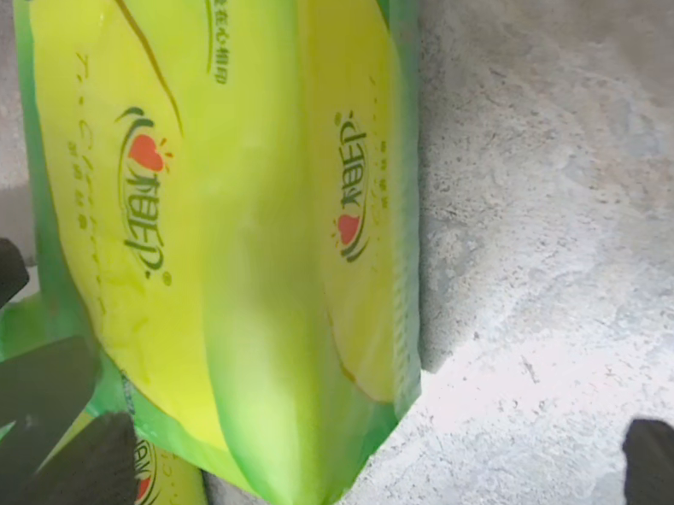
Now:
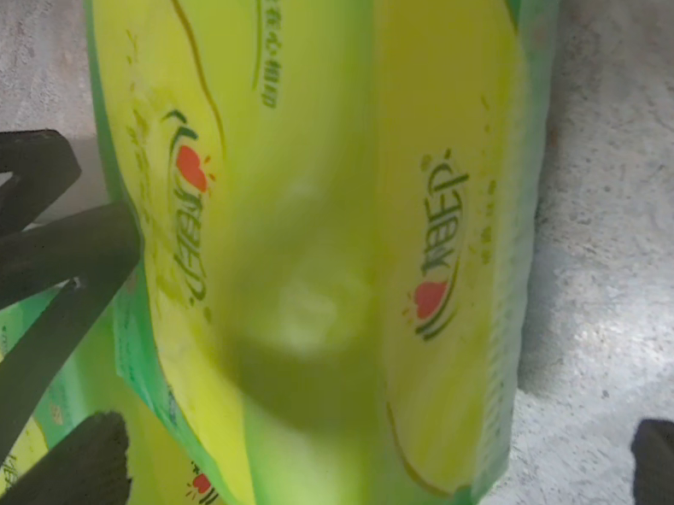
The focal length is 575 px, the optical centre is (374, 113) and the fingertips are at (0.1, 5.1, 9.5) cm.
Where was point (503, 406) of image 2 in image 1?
[409, 335]
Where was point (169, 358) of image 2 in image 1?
[119, 345]
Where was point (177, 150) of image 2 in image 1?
[131, 142]
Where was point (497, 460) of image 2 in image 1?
[410, 386]
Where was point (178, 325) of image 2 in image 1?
[130, 306]
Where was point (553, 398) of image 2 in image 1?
[437, 349]
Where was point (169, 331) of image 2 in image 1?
[117, 319]
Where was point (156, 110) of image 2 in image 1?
[109, 114]
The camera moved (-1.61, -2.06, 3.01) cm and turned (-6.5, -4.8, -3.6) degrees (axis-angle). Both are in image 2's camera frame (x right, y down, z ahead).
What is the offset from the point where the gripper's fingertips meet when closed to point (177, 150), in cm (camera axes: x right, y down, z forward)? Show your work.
In image 1: (131, 142)
Lens distortion: small
Corrected for the turn = (131, 142) rotated by (6.5, 4.8, 3.6) degrees = (186, 63)
Shift in y = 63 - 150 = -87 px
Pixels from centre = 63 - 113 = -50 px
Depth = (focal length * move down - pixels from centre * move ahead) / shift = (575 * (-2.06) - (-50) * 3.01) / (-87) = (-1184.5 - (-150.5)) / (-87) = -1034 / (-87) = 11.9 cm
Right of the camera = (x - centre x) * depth / focal length = (177 - 374) * 11.9 / 575 = -4.1 cm
Down from the camera = (y - centre y) * depth / focal length = (150 - 113) * 11.9 / 575 = 0.8 cm
Offset = (right, down, depth) - fingertips = (-4.1, 0.8, 11.9) - (0.1, 5.1, 9.5) = (-4.2, -4.3, 2.4) cm
Would closing now pinch that exact spot? no
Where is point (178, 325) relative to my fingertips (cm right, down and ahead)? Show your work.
In image 1: (130, 306)
Lens distortion: small
Corrected for the turn = (130, 306) rotated by (6.5, 4.8, 3.6) degrees = (182, 218)
Shift in y = 218 - 325 = -107 px
Pixels from centre = 218 - 113 = 105 px
Depth = (focal length * move down - pixels from centre * move ahead) / shift = (575 * (-2.06) - 105 * 3.01) / (-107) = (-1184.5 - 316.05) / (-107) = -1500.55 / (-107) = 14.0 cm
Right of the camera ~ -4.8 cm
Down from the camera ~ 4.8 cm
Offset = (right, down, depth) - fingertips = (-4.8, 4.8, 14.0) - (0.1, 5.1, 9.5) = (-4.9, -0.3, 4.5) cm
Would closing now pinch that exact spot? no
